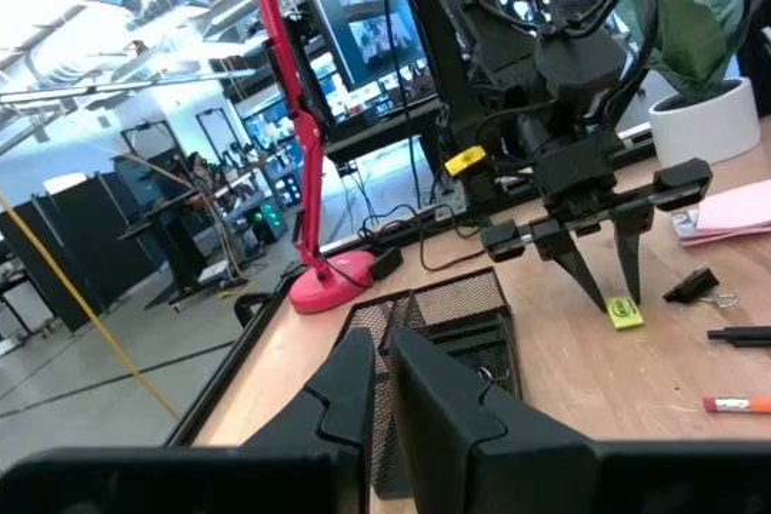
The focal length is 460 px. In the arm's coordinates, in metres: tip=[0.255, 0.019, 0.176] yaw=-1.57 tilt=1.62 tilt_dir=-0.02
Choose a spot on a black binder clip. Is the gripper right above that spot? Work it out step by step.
Black binder clip: at (691, 291)
Where the gripper would land: below the picture
Error right in the picture ≈ 0.208 m
Error up in the picture ≈ 0.229 m
Picture right, in the arm's axes = (cos(yaw), sin(yaw)) = (cos(-1.57), sin(-1.57)) = (0.001, -1.000)
Picture up, in the arm's axes = (-sin(yaw), cos(yaw)) = (1.000, 0.001)
Move = error right × picture right + error up × picture up = 0.208 × (0.001, -1.000) + 0.229 × (1.000, 0.001) = (0.229, -0.208) m
New position = tip + move = (0.255, 0.019) + (0.229, -0.208) = (0.484, -0.189) m
Length of the move = √(0.229² + (-0.208)²) = 0.309 m
Lined up (within 0.02 m)? 0.309 ≥ 0.02, so no
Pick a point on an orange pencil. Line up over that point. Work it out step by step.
Orange pencil: at (736, 406)
Where the gripper would land: below the picture
Error right in the picture ≈ 0.154 m
Error up in the picture ≈ 0.124 m
Picture right, in the arm's axes = (cos(yaw), sin(yaw)) = (cos(-1.57), sin(-1.57)) = (0.001, -1.000)
Picture up, in the arm's axes = (-sin(yaw), cos(yaw)) = (1.000, 0.001)
Move = error right × picture right + error up × picture up = 0.154 × (0.001, -1.000) + 0.124 × (1.000, 0.001) = (0.124, -0.154) m
New position = tip + move = (0.255, 0.019) + (0.124, -0.154) = (0.379, -0.135) m
Length of the move = √(0.124² + (-0.154)²) = 0.198 m
Lined up already (within 0.02 m)? 0.198 ≥ 0.02, so no
